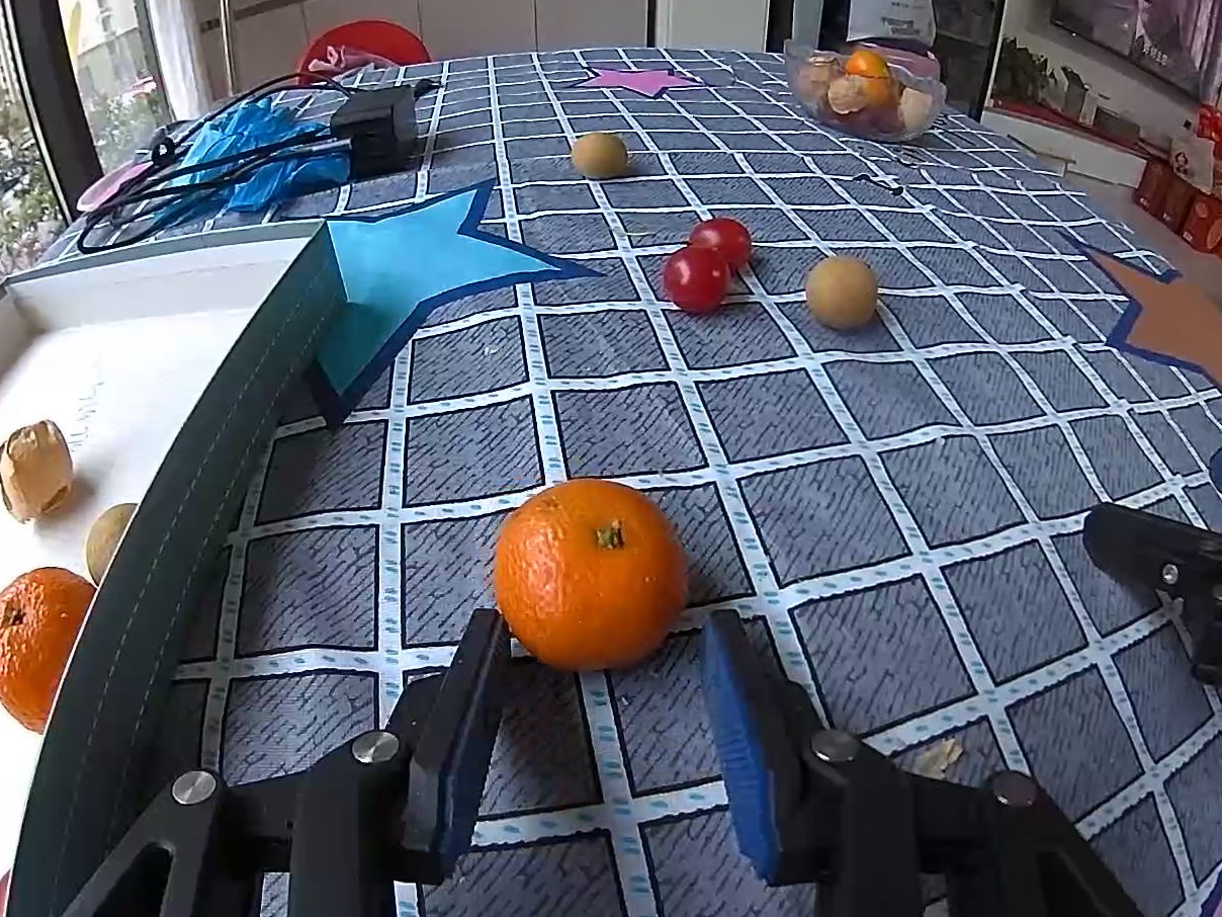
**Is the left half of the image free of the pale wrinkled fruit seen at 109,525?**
no

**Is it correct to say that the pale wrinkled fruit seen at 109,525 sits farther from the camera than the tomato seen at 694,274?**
no

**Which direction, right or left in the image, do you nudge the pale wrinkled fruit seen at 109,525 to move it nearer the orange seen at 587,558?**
right

